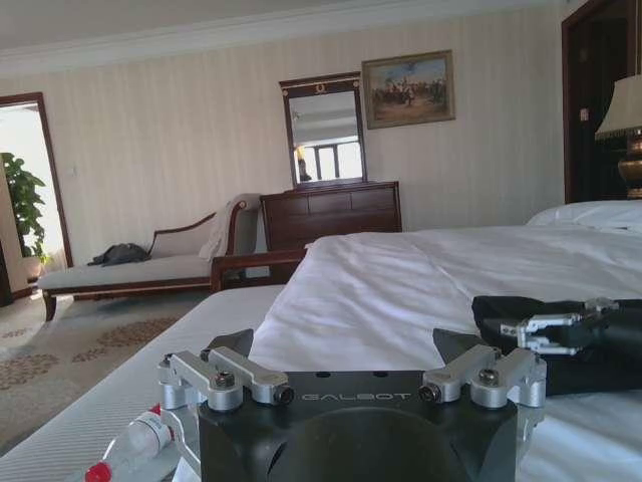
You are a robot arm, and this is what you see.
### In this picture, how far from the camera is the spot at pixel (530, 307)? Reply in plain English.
The depth is 0.49m.

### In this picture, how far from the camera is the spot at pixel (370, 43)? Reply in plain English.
The depth is 3.59m.

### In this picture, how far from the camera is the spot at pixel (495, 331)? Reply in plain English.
The depth is 0.47m.

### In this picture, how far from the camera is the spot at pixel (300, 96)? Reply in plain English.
The depth is 3.65m.

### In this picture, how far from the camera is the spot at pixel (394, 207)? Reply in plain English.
The depth is 3.30m.

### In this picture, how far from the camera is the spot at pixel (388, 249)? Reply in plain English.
The depth is 1.30m.

